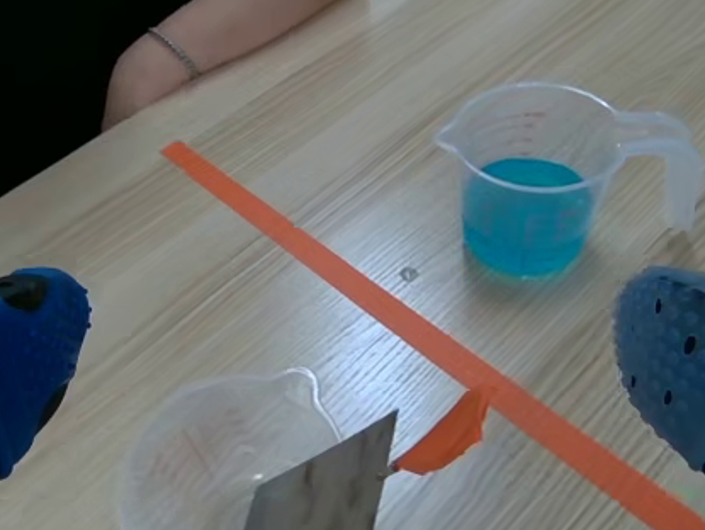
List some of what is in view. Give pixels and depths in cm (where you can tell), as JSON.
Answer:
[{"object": "clear plastic measuring cup", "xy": [155, 474]}, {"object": "grey metal strip", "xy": [320, 512], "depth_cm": 25.2}]

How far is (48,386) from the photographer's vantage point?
3.95 inches

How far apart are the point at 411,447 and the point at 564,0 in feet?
1.48

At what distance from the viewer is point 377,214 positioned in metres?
0.47

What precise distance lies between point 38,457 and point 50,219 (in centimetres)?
19.9

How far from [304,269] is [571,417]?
184 mm

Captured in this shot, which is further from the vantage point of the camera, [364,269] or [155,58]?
[155,58]

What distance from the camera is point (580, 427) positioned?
0.35m

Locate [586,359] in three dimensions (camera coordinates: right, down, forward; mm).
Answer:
(129, 52, 379)

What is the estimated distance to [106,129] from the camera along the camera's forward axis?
1.928 feet

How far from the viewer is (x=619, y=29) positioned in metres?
0.57

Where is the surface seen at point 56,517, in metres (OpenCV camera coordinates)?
(-0.158, 0.135, 0.344)

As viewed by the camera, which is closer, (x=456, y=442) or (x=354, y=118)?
(x=456, y=442)

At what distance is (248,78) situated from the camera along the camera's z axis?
23.05 inches

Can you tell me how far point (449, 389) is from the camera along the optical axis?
0.37m

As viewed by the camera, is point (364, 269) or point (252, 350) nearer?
point (252, 350)

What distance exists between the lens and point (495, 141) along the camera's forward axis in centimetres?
42.4

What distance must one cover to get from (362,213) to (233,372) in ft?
0.48
